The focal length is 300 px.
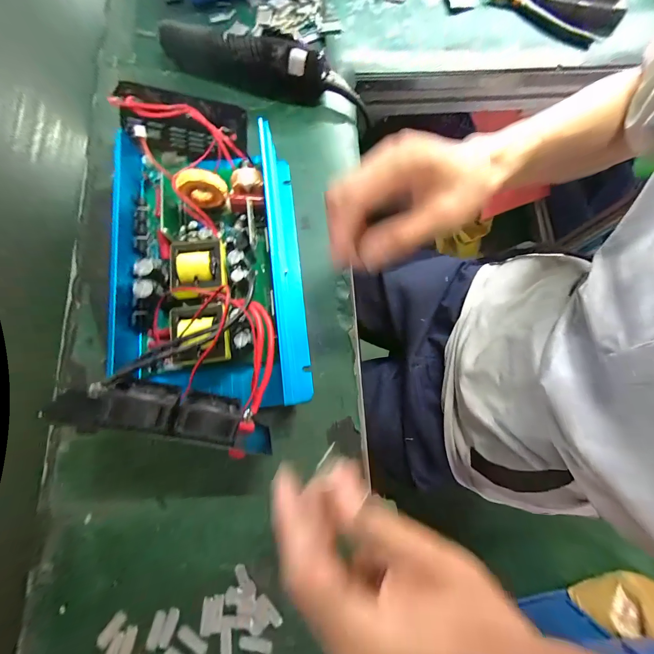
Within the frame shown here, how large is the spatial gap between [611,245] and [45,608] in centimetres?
56.5

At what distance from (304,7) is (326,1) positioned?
0.029 metres

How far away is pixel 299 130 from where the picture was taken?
345mm

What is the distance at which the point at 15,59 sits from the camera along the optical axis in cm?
116.9

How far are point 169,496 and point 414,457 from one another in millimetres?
317

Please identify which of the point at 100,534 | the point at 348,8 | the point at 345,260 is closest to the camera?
the point at 345,260

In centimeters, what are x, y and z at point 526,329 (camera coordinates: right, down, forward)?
(22.4, 0.2, 33.3)

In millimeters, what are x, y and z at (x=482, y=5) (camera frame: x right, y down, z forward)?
(202, -418, 386)

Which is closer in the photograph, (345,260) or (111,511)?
(345,260)

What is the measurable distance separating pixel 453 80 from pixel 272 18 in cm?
24.5

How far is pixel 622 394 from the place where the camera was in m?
0.224

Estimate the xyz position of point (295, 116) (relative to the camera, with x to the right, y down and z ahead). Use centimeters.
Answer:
(-3.7, -24.7, 34.9)

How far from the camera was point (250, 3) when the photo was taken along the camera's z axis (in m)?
0.384

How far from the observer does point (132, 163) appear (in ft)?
0.982

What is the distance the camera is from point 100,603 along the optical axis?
0.234 metres

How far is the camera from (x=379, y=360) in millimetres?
522

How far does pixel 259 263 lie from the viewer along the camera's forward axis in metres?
0.286

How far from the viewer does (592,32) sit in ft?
1.223

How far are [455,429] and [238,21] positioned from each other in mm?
597

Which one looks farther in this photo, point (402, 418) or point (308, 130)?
point (402, 418)

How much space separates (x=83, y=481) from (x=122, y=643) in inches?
4.94

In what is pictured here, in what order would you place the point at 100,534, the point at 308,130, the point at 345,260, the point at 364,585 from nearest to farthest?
the point at 364,585 → the point at 345,260 → the point at 100,534 → the point at 308,130

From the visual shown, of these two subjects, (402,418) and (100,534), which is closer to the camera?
(100,534)
